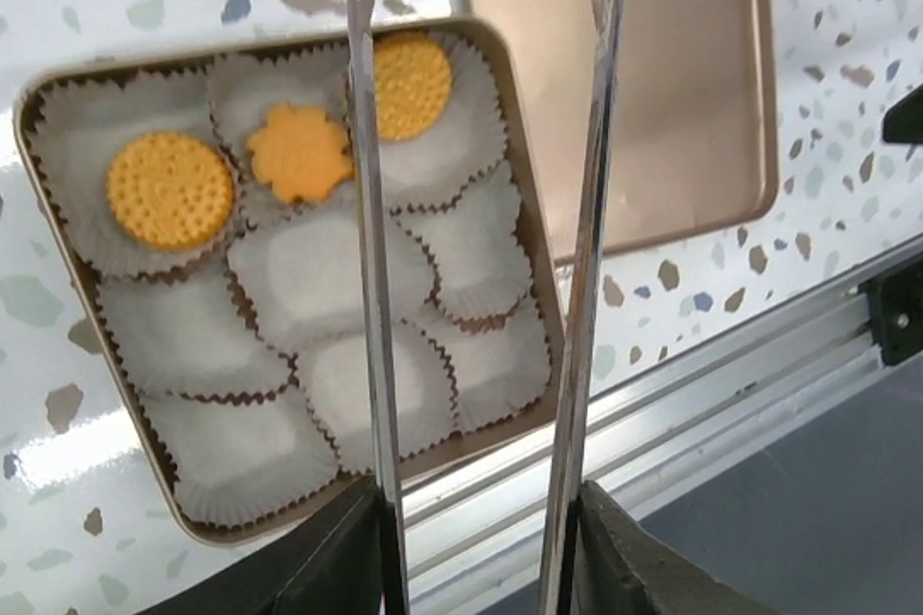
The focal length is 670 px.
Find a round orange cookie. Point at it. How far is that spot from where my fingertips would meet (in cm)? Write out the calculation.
Where the fingertips would meet: at (478, 488), depth ~ 14.8 cm
Round orange cookie: at (411, 62), depth ~ 28.3 cm
Forward = object depth - fingertip depth = 28.3 - 14.8 = 13.5 cm
Right of the fingertips ~ -3.6 cm
Down from the fingertips ~ -16.0 cm
Straight-line distance = sqrt(forward**2 + right**2 + down**2) = sqrt(13.5**2 + (-3.6)**2 + (-16.0)**2) = 21.2 cm
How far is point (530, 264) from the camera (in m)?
0.326
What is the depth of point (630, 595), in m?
0.082
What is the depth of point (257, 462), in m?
0.302
